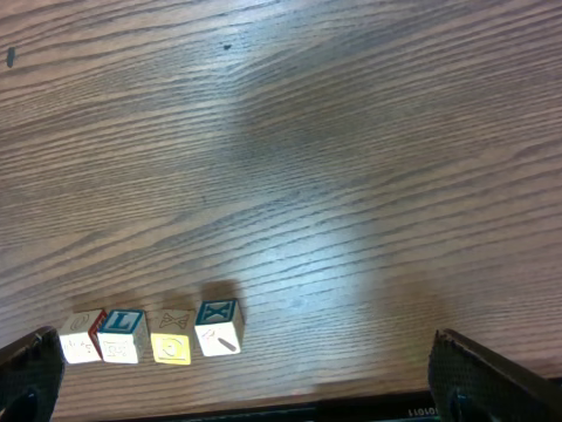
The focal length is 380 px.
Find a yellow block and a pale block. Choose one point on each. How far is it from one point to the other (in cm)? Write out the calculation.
Yellow block: pixel (170, 345), depth ≈ 29.4 cm
Pale block: pixel (79, 340), depth ≈ 30.2 cm
Gap across the image ≈ 7.5 cm
Depth gap = 30.2 − 29.4 = 0.8 cm
Straight-line distance = √(gap across the image² + depth gap²) = √(7.5² + 0.8²) = 7.5 cm
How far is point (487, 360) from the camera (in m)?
0.074
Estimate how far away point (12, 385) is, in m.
0.075
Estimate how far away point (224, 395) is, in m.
0.352
